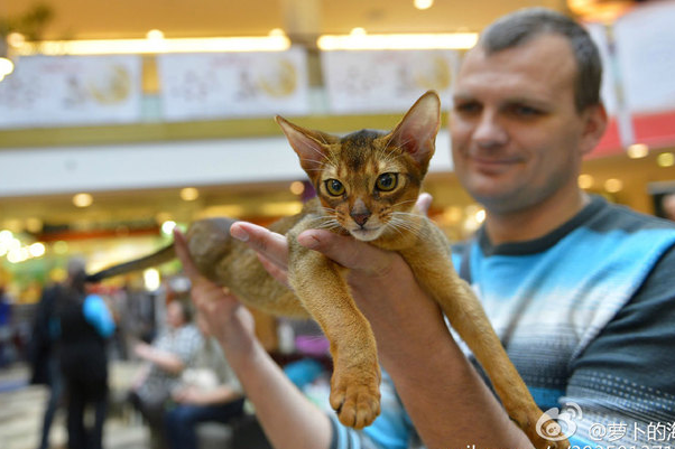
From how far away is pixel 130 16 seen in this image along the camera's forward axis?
4.85 feet

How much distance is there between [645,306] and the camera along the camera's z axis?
98 centimetres

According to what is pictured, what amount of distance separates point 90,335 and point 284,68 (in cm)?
370

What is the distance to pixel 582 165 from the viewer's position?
4.43 ft

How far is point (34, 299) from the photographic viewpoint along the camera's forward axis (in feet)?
14.6

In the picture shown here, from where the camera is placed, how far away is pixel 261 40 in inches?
48.2

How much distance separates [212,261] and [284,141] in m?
0.54

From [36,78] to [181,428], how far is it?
2395 mm

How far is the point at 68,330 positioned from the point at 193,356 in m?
1.47

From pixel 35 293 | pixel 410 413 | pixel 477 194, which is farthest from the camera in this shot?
pixel 35 293

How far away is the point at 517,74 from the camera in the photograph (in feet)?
3.24

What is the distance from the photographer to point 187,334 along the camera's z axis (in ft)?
10.9

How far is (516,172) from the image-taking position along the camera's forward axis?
1065mm

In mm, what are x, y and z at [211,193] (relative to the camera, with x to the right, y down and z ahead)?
(-363, -90, 1442)

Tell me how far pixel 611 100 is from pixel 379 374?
37.9 inches

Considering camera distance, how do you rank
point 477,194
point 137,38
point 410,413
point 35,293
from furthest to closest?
point 35,293, point 137,38, point 477,194, point 410,413

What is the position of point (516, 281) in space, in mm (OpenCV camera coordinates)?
(426, 136, 1205)

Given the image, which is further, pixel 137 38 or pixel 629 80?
pixel 137 38

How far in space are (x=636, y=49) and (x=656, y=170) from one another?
3.07 ft

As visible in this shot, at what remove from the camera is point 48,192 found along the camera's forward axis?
2677 millimetres

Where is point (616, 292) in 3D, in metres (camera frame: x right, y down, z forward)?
(0.57, 0.14, 1.03)

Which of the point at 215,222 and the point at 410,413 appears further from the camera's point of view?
the point at 215,222

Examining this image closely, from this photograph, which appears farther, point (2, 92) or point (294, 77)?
point (2, 92)
